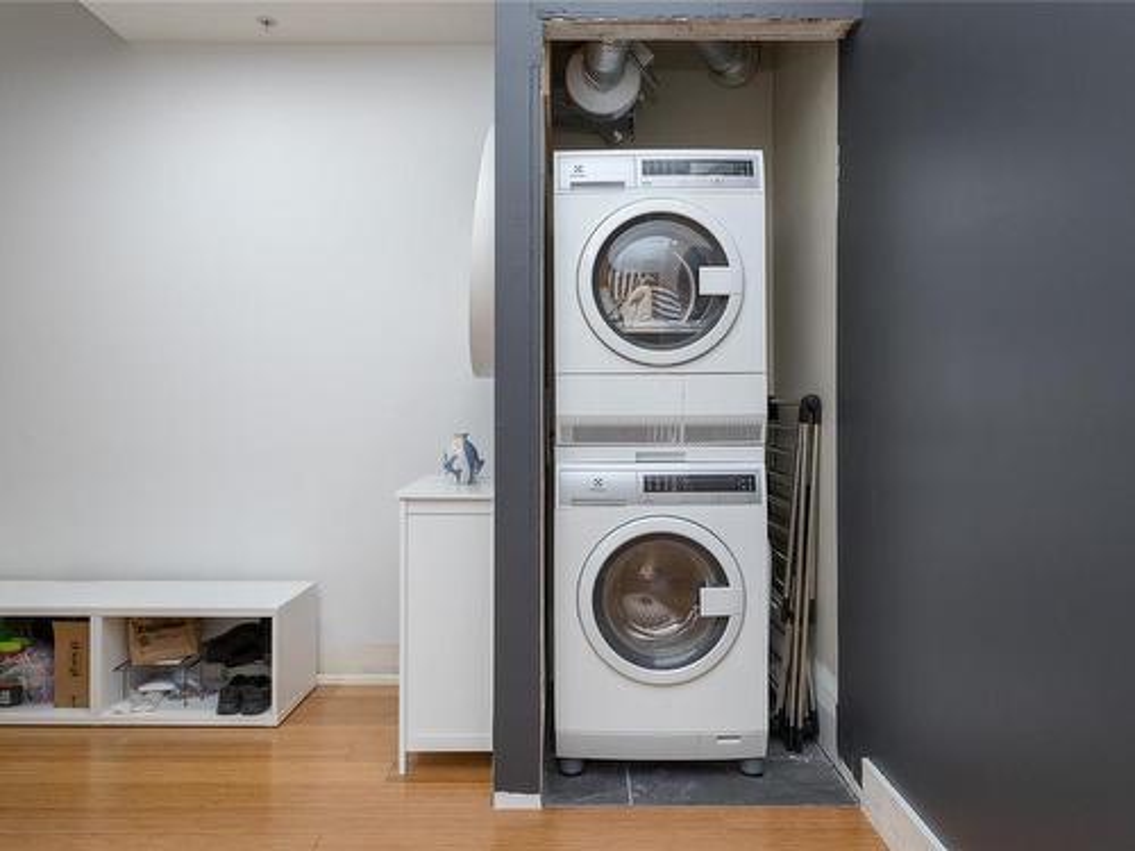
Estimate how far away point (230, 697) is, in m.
3.001
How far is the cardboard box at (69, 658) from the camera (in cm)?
301.6
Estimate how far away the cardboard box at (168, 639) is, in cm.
309.6
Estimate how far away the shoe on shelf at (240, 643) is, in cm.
322.1
